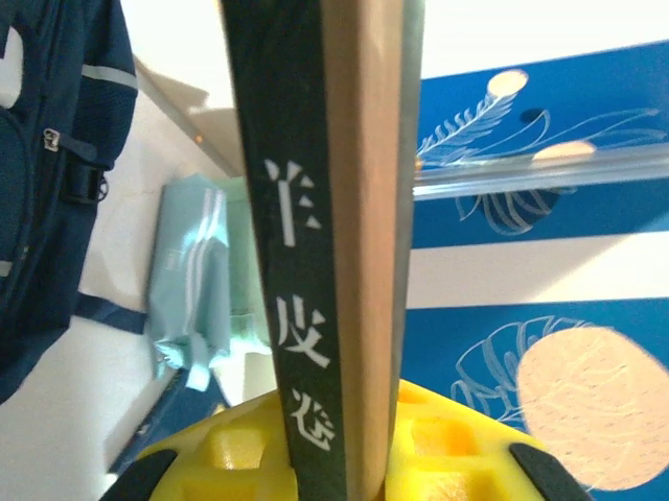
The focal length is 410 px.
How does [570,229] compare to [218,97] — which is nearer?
[218,97]

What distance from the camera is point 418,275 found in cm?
76.0

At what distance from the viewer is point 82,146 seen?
318 millimetres

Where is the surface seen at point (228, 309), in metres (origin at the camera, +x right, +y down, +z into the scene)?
(-0.135, 0.077, 0.517)

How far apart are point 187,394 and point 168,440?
0.49m

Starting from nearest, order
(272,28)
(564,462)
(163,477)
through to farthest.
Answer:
(272,28) < (163,477) < (564,462)

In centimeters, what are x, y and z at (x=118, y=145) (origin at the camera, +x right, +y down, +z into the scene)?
(-18.6, -8.8, 35.0)

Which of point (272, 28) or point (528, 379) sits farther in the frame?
point (528, 379)

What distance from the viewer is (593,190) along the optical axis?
0.73 metres

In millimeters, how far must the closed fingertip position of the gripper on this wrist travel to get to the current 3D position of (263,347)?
473

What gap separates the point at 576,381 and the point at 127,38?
75.5 centimetres

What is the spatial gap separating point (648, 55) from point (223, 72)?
1.723 feet

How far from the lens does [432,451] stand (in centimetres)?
7.2

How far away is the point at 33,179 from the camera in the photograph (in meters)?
0.27

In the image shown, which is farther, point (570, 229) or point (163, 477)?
point (570, 229)

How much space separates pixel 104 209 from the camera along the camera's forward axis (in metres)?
0.41

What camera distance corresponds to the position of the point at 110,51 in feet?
1.12

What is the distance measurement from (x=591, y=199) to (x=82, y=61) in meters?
0.77

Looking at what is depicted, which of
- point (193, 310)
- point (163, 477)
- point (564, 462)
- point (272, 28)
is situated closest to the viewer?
point (272, 28)

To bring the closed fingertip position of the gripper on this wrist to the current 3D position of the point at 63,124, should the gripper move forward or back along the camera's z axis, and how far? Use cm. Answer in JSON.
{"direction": "forward", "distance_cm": 21.2}

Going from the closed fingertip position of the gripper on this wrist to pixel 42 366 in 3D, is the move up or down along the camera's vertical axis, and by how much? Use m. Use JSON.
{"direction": "down", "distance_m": 0.062}

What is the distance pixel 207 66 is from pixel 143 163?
146mm

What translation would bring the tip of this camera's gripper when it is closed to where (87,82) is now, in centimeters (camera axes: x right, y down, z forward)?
(-20.4, -17.0, 23.9)

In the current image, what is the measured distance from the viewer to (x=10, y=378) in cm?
22.9

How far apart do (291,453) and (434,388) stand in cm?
69.5

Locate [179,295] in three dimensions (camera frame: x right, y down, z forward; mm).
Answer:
(-182, 56, 476)

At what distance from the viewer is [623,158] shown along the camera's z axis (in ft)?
2.25
